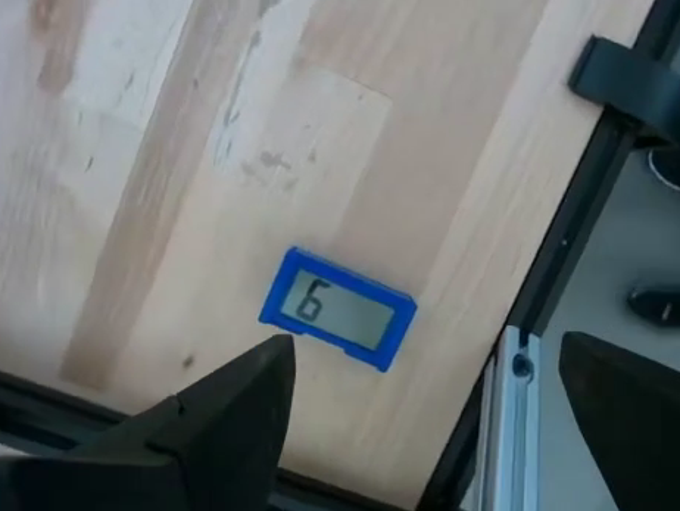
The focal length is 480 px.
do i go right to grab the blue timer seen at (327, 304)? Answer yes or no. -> No.
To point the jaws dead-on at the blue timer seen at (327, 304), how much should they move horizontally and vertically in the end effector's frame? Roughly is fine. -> Left by 3 centimetres, down by 3 centimetres.
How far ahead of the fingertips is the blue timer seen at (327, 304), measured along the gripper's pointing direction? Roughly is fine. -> 10 centimetres.
